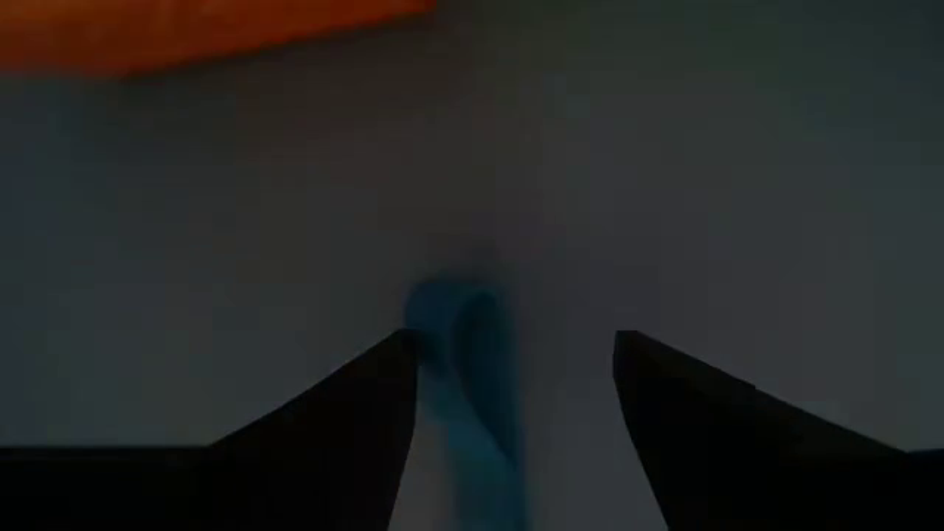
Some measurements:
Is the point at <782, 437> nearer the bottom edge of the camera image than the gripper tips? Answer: Yep.
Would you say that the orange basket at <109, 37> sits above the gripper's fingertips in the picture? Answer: Yep.
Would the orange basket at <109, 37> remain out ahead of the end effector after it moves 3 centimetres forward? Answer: Nope
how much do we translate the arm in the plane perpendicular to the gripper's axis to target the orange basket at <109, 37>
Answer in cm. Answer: Just 9.0 centimetres to the left and 6.6 centimetres up.
